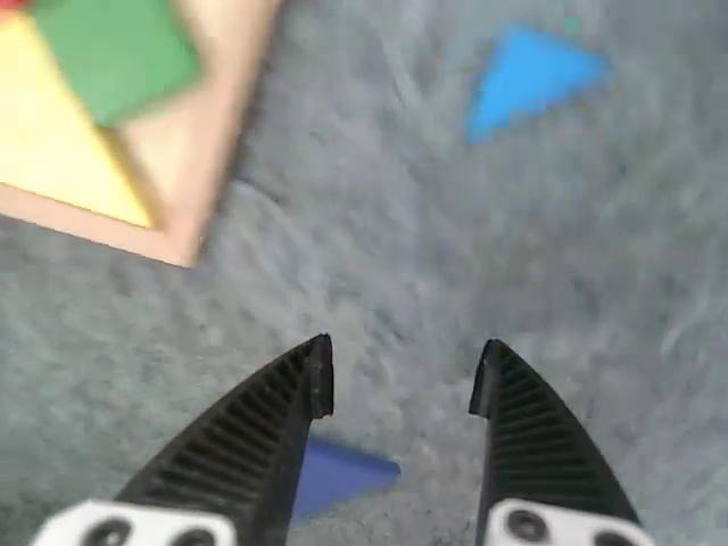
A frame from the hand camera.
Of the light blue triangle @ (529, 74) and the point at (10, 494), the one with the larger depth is the point at (10, 494).
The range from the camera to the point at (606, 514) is 78 mm.
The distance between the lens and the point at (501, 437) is 95 mm.
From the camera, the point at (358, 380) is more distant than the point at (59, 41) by 52 mm.
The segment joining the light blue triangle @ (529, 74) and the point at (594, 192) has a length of 47 mm.
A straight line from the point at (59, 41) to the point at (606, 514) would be 171 mm long.
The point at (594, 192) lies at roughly 177 mm from the camera.
